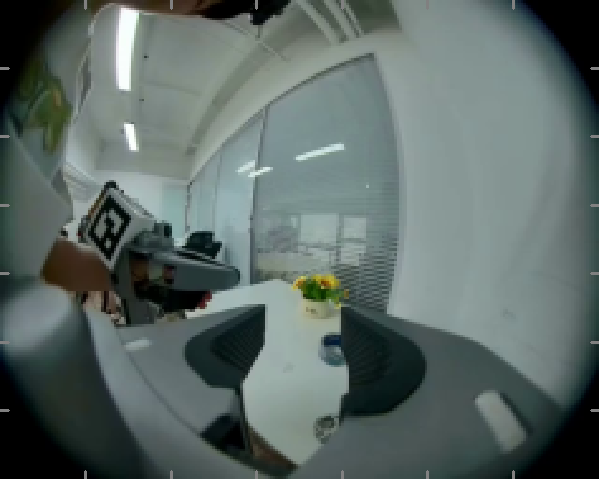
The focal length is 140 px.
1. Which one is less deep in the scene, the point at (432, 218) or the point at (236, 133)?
the point at (432, 218)
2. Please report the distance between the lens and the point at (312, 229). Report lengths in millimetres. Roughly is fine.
818 millimeters
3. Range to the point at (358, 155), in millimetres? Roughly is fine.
635 millimeters
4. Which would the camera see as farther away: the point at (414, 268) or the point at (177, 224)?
the point at (177, 224)
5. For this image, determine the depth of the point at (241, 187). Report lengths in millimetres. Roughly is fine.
1339 millimeters
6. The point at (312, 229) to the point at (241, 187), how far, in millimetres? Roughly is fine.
967 millimeters
